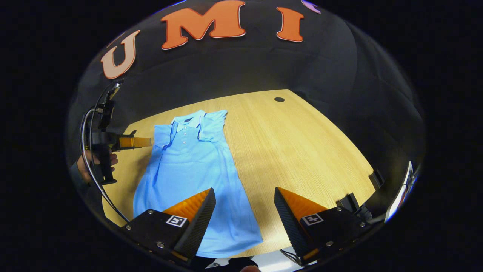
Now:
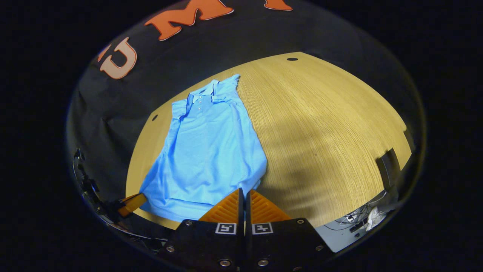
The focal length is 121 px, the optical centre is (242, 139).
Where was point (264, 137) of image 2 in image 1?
[247, 186]
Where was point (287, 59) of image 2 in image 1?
[274, 98]
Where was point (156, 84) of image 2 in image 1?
[142, 97]
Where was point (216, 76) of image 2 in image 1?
[203, 105]
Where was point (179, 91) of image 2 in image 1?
[162, 110]
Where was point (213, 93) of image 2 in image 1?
[199, 128]
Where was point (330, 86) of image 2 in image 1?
[310, 137]
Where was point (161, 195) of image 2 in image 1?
hidden
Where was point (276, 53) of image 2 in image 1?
[265, 88]
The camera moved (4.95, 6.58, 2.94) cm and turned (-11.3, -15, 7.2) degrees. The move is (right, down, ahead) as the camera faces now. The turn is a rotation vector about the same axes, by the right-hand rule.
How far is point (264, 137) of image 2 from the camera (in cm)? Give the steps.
Same point in image 1: (247, 186)
Lens distortion: too large to triangulate
Estimated depth ≈ 23.1 cm
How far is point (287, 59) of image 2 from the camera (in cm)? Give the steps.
Same point in image 1: (274, 98)
Lens distortion: too large to triangulate
Estimated depth ≈ 42.2 cm
